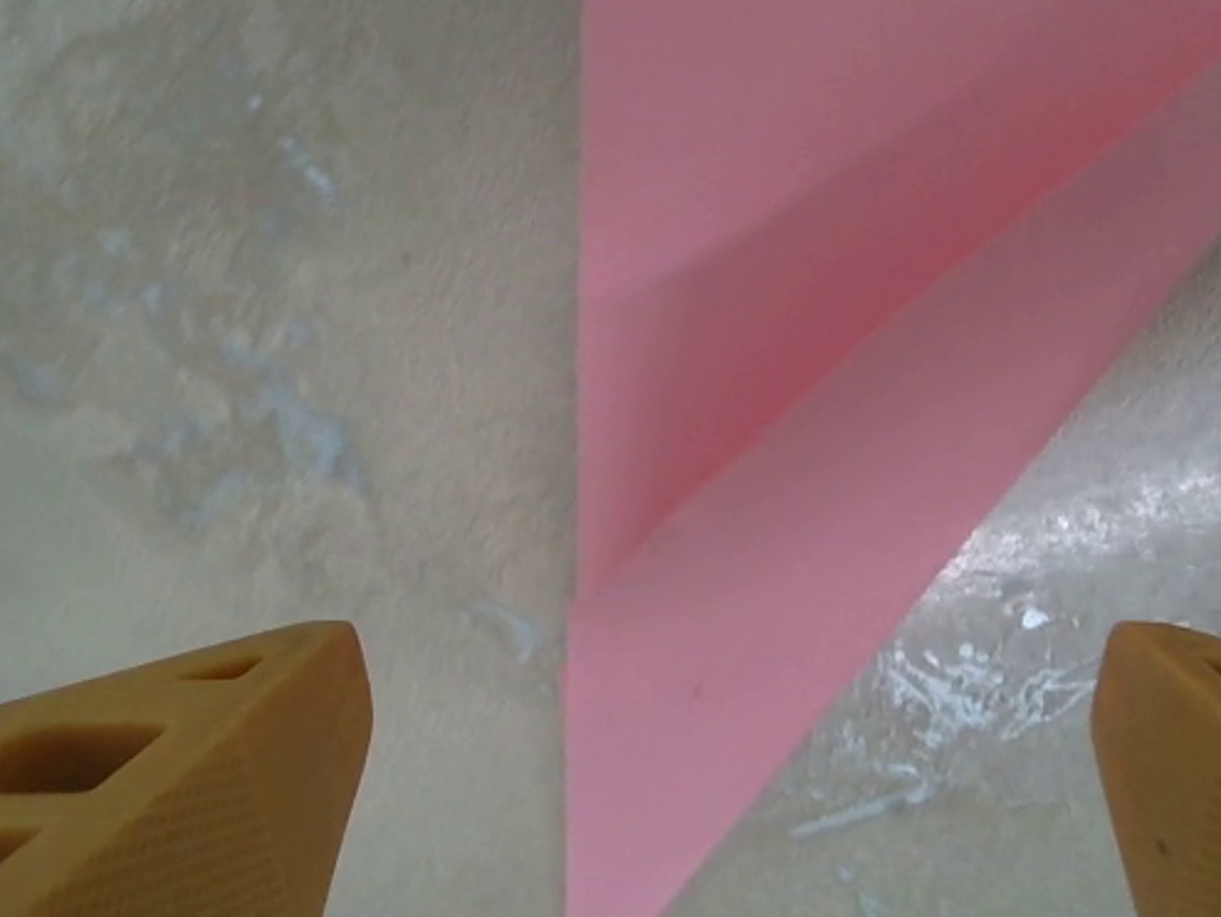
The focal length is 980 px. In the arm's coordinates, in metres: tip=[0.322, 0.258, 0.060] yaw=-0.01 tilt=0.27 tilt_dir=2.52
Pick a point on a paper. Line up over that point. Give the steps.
Paper: pixel (898, 186)
Going straight down, the gripper lands at: (809, 460)
Gap right in the image ≈ 0.011 m
Gap up in the image ≈ 0.039 m
Image right, in the arm's axes = (cos(yaw), sin(yaw)) = (cos(-0.01), sin(-0.01)) = (1.000, -0.010)
Image up, in the arm's axes = (-sin(yaw), cos(yaw)) = (0.010, 1.000)
Move = gap right · image right + gap up · image up = 0.011 · (1.000, -0.010) + 0.039 · (0.010, 1.000) = (0.011, 0.039) m
Goal = tip + move = (0.322, 0.258) + (0.011, 0.039) = (0.333, 0.297) m
Distance to move = √(0.011² + 0.039²) = 0.041 m
Lined up already (within 0.02 m)? 0.041 ≥ 0.02, so no
